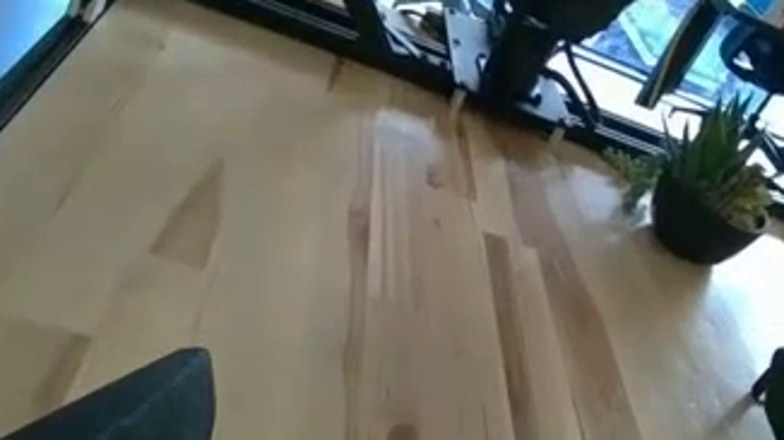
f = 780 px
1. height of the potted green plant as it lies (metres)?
0.116
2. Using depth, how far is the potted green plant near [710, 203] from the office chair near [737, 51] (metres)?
3.243
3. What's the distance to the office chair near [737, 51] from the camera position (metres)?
3.553
